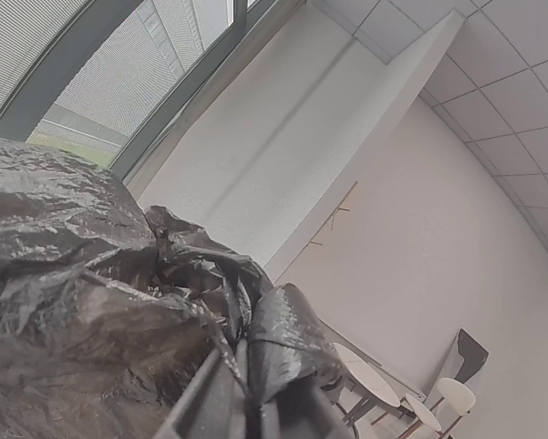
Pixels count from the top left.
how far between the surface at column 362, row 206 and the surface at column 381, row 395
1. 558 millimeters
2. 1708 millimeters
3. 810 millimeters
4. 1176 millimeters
2. 1708 millimeters
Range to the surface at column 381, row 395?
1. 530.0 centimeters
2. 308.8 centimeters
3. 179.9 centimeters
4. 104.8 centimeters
3. 179.9 centimeters
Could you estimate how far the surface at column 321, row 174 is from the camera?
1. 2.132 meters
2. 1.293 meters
1. 2.132 meters
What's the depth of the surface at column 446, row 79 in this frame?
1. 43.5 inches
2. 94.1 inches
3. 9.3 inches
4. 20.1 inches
2. 94.1 inches
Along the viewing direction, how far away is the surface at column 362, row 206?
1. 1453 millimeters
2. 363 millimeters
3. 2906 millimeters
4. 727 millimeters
3. 2906 millimeters
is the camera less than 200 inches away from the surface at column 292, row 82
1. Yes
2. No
1. Yes
